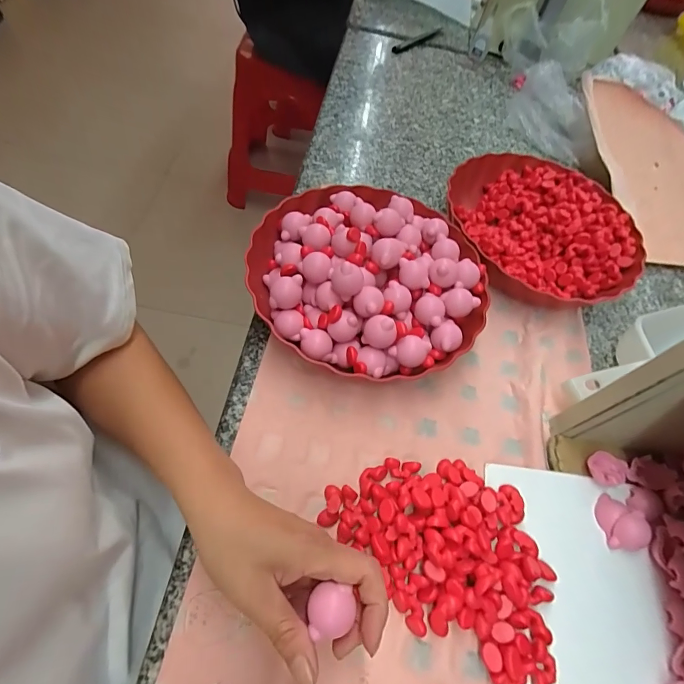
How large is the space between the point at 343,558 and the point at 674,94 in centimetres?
91.1

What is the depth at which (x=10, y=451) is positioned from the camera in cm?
19.6

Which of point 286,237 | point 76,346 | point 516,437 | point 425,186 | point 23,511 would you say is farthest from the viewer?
point 425,186

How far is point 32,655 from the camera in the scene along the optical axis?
0.704ft

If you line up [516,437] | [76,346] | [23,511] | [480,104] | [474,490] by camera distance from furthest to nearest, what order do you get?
[480,104] → [516,437] → [474,490] → [76,346] → [23,511]

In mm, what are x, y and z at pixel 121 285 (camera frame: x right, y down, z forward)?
(-165, -42, 300)

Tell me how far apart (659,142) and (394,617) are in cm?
75.8

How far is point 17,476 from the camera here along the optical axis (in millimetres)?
193

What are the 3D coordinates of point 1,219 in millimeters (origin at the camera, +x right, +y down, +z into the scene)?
(-178, -64, 210)

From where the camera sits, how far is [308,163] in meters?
0.540

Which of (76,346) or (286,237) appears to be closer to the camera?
(76,346)

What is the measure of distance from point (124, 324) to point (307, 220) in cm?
20.5

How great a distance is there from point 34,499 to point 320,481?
0.195m

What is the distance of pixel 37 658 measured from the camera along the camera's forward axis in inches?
8.60

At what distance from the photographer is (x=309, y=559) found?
0.786ft

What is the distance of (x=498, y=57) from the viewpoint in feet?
2.439

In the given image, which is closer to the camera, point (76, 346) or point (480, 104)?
point (76, 346)

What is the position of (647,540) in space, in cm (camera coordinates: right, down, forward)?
(24.0, 15.6, 31.5)

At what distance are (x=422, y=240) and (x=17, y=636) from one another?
0.432 m

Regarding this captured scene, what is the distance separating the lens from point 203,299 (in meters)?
1.208

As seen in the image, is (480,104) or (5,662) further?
(480,104)

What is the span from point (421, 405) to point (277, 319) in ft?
0.528

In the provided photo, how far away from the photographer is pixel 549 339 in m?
0.441
